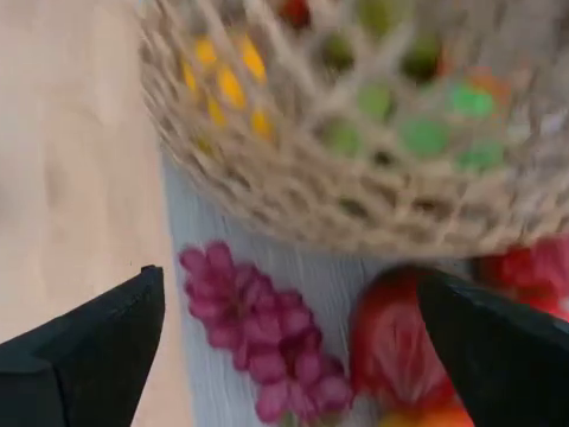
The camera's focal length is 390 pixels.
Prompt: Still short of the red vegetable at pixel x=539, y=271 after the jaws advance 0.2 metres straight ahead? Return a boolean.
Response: False

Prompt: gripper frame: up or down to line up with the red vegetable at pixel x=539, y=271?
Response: Down

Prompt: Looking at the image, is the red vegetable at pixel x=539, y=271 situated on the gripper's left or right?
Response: right

